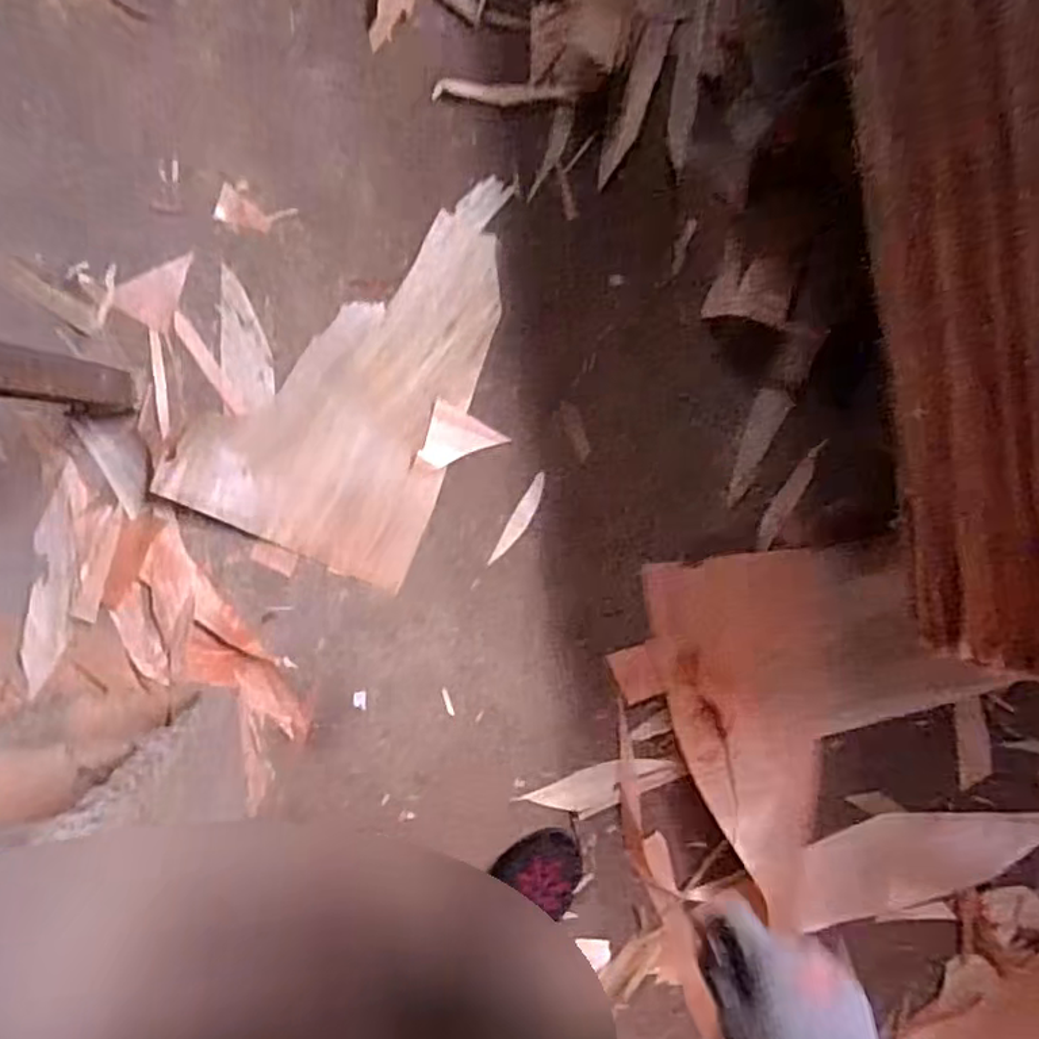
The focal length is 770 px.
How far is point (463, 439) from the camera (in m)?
0.89
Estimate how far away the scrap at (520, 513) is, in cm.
90.0
